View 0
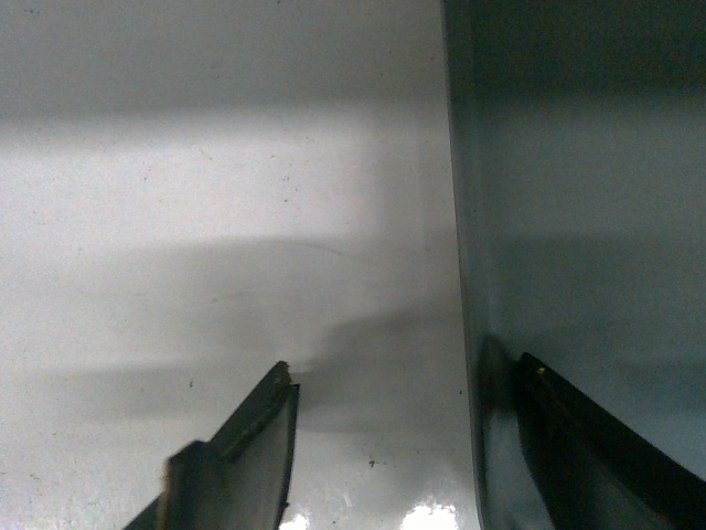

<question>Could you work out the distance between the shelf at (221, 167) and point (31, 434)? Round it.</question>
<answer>8 centimeters</answer>
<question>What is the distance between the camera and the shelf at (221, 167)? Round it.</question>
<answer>11 centimeters</answer>
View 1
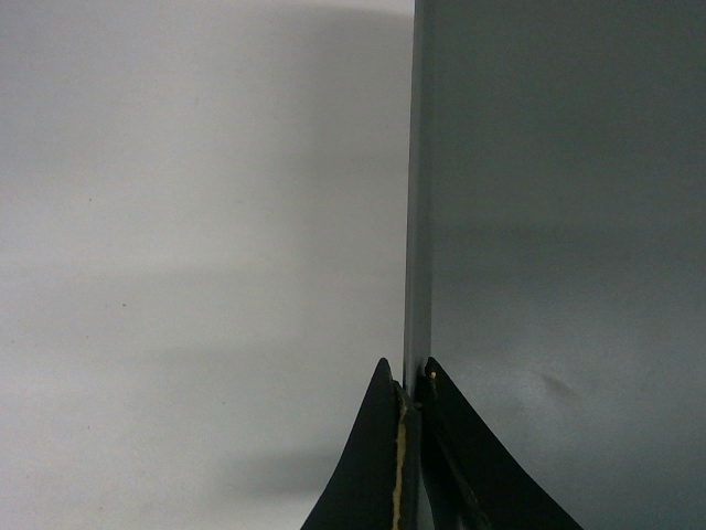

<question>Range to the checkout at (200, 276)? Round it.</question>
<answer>20 centimeters</answer>
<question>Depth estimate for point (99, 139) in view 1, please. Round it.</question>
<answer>21 centimeters</answer>
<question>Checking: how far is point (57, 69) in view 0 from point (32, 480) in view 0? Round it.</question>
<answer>10 centimeters</answer>
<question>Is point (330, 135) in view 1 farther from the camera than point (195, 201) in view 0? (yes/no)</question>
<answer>Yes</answer>
